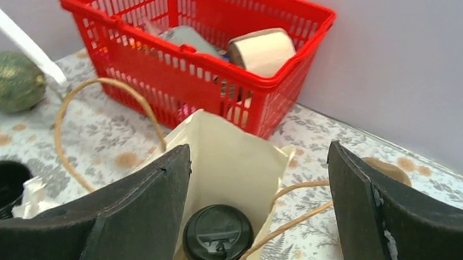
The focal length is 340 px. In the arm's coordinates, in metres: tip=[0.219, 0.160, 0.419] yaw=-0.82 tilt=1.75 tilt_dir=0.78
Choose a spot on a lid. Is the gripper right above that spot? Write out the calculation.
Lid: pixel (219, 235)
Spot straight below the gripper: below the picture
Gap right in the picture ≈ -0.022 m
Gap up in the picture ≈ 0.116 m
Picture right, in the arm's axes = (cos(yaw), sin(yaw)) = (cos(-0.82), sin(-0.82)) = (0.682, -0.731)
Picture up, in the arm's axes = (-sin(yaw), cos(yaw)) = (0.731, 0.682)
Move = gap right · picture right + gap up · picture up = -0.022 · (0.682, -0.731) + 0.116 · (0.731, 0.682) = (0.070, 0.095) m
New position = tip + move = (0.219, 0.160) + (0.070, 0.095) = (0.289, 0.255) m
Distance to move = √(0.070² + 0.095²) = 0.118 m
Lined up (within 0.02 m)? 0.118 ≥ 0.02, so no
